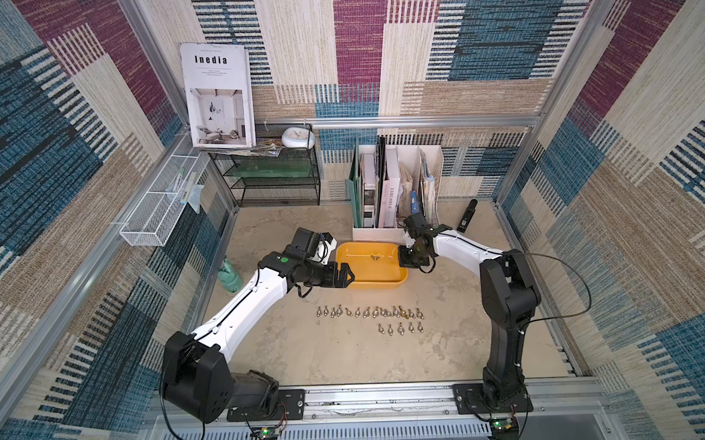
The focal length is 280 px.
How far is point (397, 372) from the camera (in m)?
0.80
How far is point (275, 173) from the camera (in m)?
0.96
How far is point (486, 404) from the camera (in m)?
0.73
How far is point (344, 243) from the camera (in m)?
0.98
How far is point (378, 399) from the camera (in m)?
0.77
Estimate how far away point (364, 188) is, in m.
0.94
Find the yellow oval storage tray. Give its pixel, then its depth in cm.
(375, 261), 103.5 cm
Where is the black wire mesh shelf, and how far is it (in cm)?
(290, 176), 94.7 cm
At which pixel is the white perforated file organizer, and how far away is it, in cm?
(398, 183), 94.4 cm
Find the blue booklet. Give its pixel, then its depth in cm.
(414, 195), 101.4 cm
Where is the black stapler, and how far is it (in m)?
(468, 215), 1.138 m
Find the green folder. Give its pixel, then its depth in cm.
(355, 180), 86.5 cm
